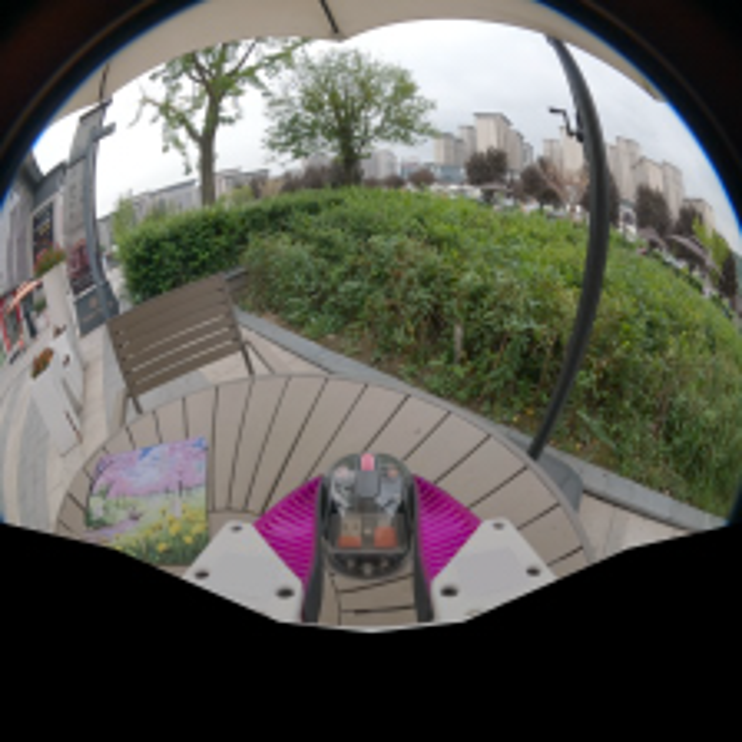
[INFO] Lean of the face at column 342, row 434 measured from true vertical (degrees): 90
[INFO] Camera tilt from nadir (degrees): 55
